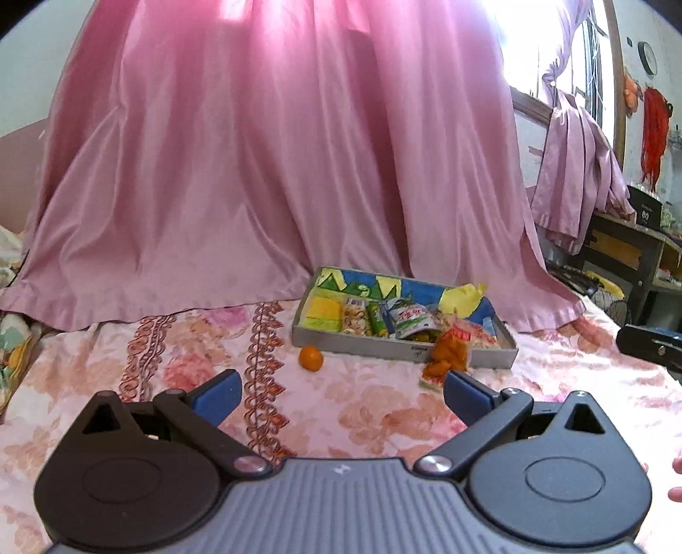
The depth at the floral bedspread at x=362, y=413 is 13.9 inches.
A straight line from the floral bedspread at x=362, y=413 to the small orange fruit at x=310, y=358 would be 4.0 inches long.
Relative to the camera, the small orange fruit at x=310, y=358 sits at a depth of 16.0 inches.
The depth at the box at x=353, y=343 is 17.5 inches.
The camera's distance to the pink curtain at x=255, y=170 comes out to 22.8 inches.
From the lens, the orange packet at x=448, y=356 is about 16.1 inches away.
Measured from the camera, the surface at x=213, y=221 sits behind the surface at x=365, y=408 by 9.4 inches.
